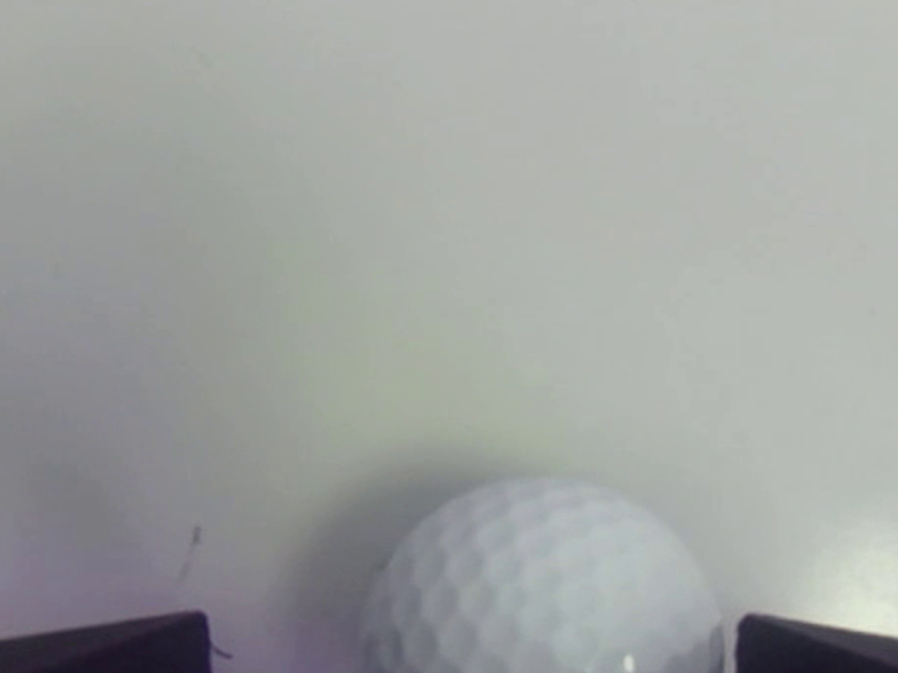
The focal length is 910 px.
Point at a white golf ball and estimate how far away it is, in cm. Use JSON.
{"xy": [539, 656], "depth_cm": 9.2}
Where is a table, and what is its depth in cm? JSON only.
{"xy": [522, 135], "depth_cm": 14.0}
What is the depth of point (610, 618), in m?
0.094
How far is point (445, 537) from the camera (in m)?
0.104
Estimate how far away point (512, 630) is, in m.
0.094
